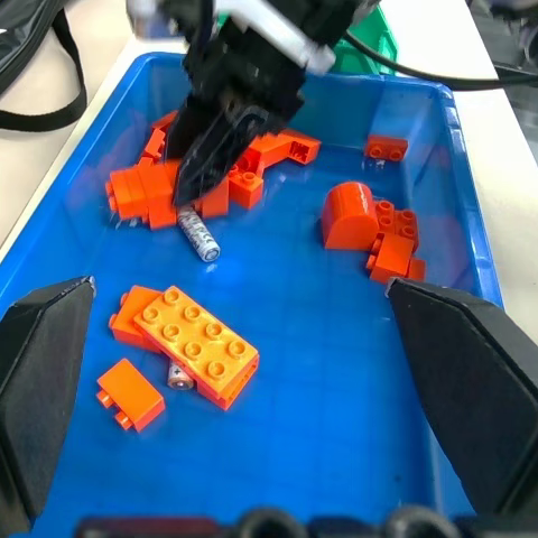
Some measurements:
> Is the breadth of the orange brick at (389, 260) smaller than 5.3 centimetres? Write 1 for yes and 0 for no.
1
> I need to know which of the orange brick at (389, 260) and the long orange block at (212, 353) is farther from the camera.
The orange brick.
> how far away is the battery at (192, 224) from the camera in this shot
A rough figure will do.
28 centimetres.
